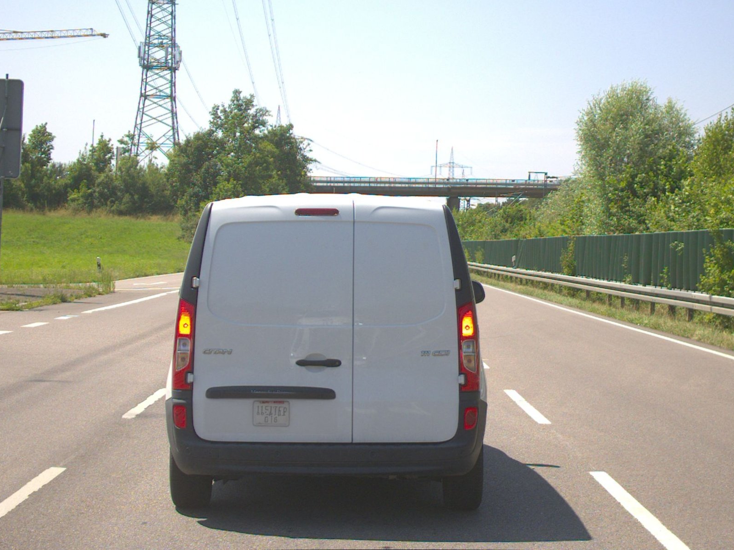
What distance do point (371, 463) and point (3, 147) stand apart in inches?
1332

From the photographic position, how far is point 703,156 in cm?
5573

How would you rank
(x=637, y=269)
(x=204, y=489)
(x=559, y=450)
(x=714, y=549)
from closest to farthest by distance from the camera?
(x=714, y=549)
(x=204, y=489)
(x=559, y=450)
(x=637, y=269)

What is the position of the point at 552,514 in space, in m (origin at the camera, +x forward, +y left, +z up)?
(8.87, -1.05, -1.35)

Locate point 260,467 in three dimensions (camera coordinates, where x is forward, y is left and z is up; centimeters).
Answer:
(827, 56, -100)

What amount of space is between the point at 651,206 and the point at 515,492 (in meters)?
43.5

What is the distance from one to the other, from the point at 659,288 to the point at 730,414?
20.0 metres

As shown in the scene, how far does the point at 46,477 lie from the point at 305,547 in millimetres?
2803

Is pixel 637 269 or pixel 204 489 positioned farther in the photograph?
pixel 637 269

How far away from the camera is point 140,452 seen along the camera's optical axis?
11259 millimetres

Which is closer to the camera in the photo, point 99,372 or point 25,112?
point 99,372

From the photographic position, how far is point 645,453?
1167 centimetres

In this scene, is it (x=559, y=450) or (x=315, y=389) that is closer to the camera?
(x=315, y=389)

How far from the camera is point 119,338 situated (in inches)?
975

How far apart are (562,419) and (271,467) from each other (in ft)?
19.4

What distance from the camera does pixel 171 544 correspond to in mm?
8128

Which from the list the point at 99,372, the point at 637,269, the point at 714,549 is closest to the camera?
the point at 714,549

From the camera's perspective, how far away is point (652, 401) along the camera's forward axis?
15.6 meters

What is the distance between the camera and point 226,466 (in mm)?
8210

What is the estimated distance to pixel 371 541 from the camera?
8.07 metres

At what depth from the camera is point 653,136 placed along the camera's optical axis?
5342 centimetres

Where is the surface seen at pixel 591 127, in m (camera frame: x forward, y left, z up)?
(56.73, -8.11, 5.30)

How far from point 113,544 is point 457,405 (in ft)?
6.27
